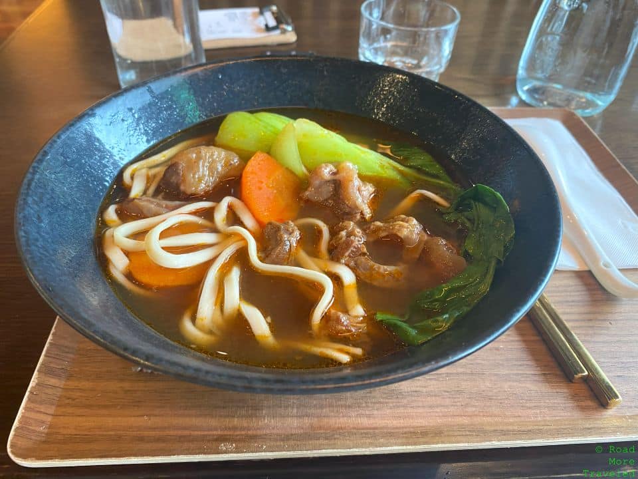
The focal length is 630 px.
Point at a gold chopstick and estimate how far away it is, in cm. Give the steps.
Pixel: (585, 358)
Opposite edges: (541, 295), (616, 405)
Size in pixels = √((616 − 541)² + (405 − 295)²) = 133 px
True size ≈ 5.2 cm
Depth = focal length × true size / size in pixels = 630 × 5.2 / 133 = 24.6 cm
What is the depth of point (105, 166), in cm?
30.1
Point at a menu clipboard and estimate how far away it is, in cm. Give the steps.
Pixel: (243, 28)
Opposite edges: (199, 26), (294, 29)
Size in pixels = √((294 − 199)² + (29 − 26)²) = 95 px
True size ≈ 7.2 cm
Depth = focal length × true size / size in pixels = 630 × 7.2 / 95 = 47.7 cm
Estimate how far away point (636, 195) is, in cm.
33.0
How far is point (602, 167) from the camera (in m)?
0.351
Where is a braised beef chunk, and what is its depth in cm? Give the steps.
Pixel: (199, 170)
Opposite edges: (159, 183), (240, 159)
Size in pixels = √((240 − 159)² + (183 − 159)²) = 84 px
True size ≈ 4.2 cm
Depth = focal length × true size / size in pixels = 630 × 4.2 / 84 = 31.5 cm
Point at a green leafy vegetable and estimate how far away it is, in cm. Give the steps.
Pixel: (327, 150)
Opposite edges: (221, 126), (456, 185)
Size in pixels = √((456 − 221)² + (185 − 126)²) = 242 px
True size ≈ 12.4 cm
Depth = focal length × true size / size in pixels = 630 × 12.4 / 242 = 32.3 cm
